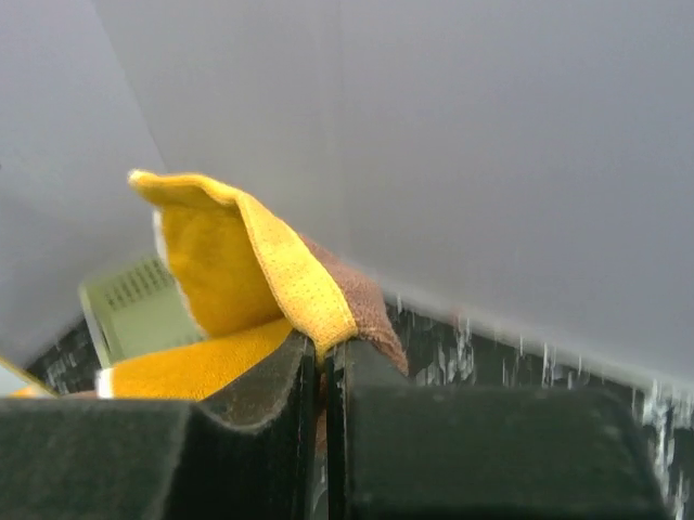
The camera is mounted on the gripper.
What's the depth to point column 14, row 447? 31 mm
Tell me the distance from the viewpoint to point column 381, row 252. 747 mm
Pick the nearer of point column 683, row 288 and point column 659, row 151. point column 659, row 151
